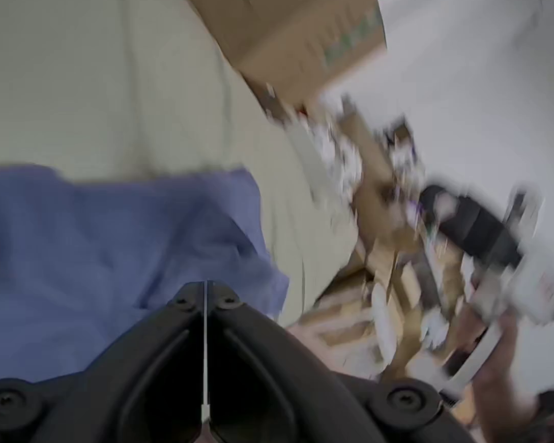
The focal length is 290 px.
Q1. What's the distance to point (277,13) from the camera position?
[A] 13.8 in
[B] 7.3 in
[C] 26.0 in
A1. [C]

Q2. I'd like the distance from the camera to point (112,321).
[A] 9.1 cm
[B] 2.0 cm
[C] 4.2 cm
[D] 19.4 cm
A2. [D]

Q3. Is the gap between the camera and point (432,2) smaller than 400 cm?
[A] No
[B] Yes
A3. [B]

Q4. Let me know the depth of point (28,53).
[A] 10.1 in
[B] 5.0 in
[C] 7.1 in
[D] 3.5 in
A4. [C]

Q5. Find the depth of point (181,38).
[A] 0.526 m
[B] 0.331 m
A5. [A]

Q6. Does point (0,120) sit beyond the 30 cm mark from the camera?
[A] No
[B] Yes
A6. [A]

